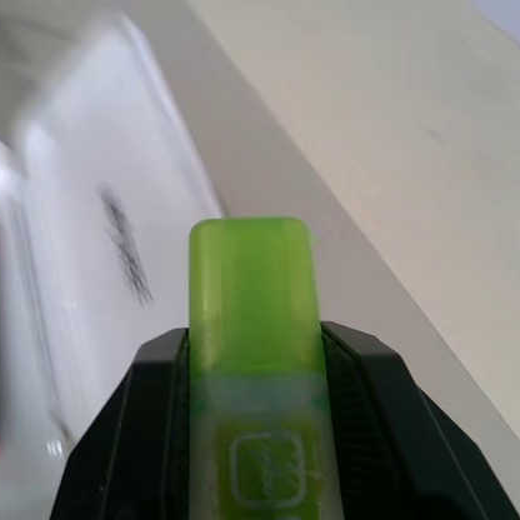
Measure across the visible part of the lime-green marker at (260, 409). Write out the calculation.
Physical size ≈ 2.2 cm
Opposite edges: (191, 409), (328, 409)
Size in the image = 328 - 191 = 137 px
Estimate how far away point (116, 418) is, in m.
0.069
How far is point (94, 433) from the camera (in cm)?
6.6
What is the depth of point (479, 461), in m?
0.061
